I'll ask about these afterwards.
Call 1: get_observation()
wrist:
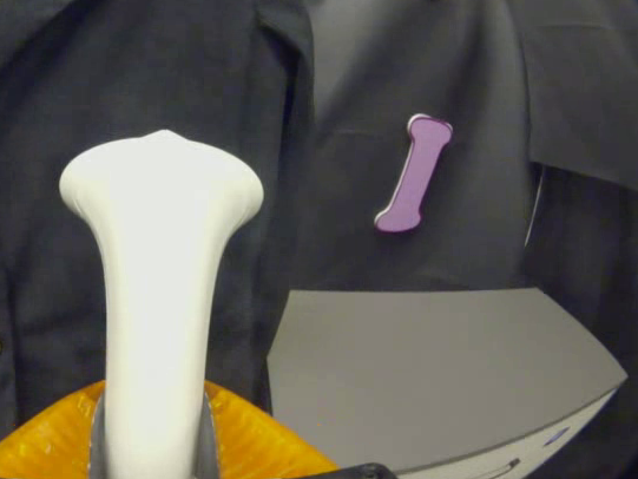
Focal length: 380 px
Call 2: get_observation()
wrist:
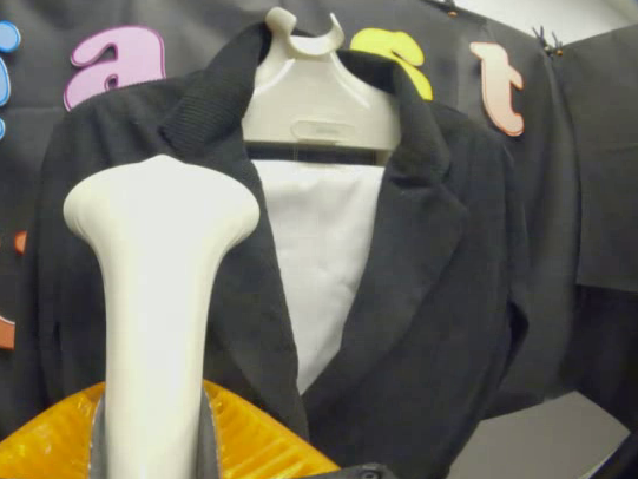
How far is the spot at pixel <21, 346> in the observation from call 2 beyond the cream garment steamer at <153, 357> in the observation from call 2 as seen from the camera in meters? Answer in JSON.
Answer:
{"estimate_m": 0.105}
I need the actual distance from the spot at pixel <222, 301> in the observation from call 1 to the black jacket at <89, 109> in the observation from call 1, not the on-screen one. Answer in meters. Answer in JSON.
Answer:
{"estimate_m": 0.172}
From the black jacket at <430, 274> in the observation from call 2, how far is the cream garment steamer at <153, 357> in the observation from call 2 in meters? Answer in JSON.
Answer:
{"estimate_m": 0.202}
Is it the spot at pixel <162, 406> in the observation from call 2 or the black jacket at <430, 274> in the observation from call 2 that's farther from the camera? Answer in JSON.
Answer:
{"estimate": "black jacket at <430, 274> in the observation from call 2"}
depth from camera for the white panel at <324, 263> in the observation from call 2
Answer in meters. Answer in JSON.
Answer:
{"estimate_m": 0.253}
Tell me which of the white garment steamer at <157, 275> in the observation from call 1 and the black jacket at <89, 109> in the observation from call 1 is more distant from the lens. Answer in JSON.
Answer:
{"estimate": "black jacket"}
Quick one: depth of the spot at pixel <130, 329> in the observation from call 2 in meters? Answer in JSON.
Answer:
{"estimate_m": 0.105}
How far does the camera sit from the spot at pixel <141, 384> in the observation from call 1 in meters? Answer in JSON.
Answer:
{"estimate_m": 0.101}
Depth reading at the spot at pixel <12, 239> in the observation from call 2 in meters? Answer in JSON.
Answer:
{"estimate_m": 0.537}
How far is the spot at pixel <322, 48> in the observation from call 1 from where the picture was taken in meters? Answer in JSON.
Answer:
{"estimate_m": 0.653}
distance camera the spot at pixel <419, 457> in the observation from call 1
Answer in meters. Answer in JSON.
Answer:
{"estimate_m": 0.249}
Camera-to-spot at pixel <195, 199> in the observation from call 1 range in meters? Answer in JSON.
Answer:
{"estimate_m": 0.132}
